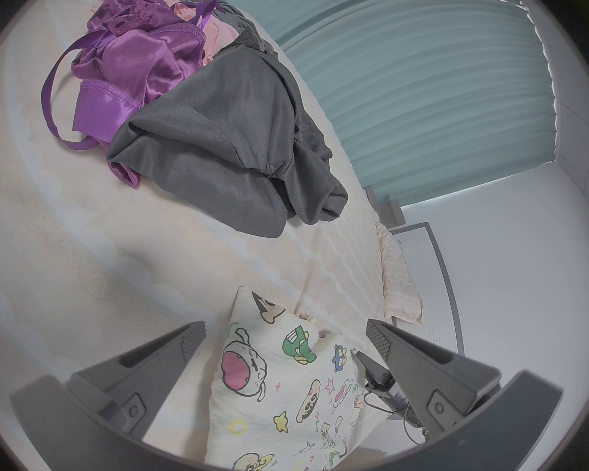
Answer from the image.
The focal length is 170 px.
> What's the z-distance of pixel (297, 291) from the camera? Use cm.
Around 22.3 centimetres.
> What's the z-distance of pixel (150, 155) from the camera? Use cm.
Around 7.4 centimetres.
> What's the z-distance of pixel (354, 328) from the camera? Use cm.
Around 37.1 centimetres.
